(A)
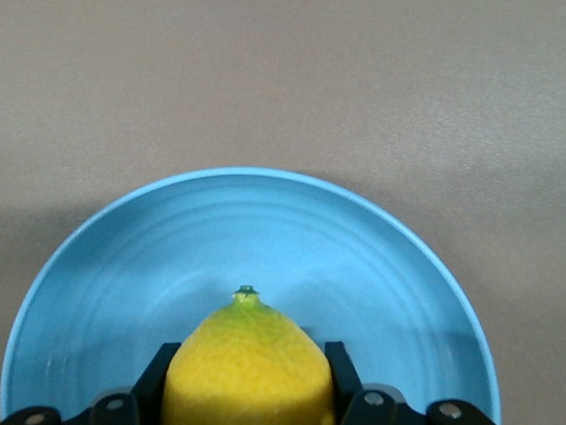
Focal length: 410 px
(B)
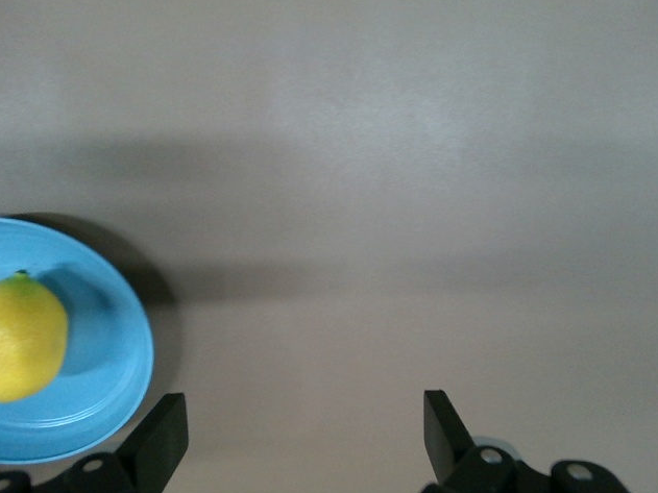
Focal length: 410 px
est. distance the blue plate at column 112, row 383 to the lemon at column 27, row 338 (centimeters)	8.0
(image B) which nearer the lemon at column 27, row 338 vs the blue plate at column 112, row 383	lemon
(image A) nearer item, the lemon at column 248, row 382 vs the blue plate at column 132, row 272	lemon
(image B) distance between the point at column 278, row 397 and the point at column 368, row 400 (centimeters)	8.2
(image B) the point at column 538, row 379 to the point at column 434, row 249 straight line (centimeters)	17.8
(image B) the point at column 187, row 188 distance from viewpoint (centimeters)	30.4
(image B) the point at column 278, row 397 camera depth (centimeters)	35.9
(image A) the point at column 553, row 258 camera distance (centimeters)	17.3
